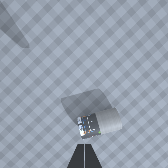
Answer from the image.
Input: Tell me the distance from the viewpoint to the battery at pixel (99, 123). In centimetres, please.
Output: About 16 cm
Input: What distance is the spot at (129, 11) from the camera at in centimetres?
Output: About 18 cm
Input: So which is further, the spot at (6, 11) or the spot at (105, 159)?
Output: The spot at (105, 159)
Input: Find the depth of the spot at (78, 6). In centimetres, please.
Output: About 17 cm
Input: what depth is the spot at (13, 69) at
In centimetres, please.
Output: About 18 cm
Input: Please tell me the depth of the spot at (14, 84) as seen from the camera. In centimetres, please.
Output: About 18 cm
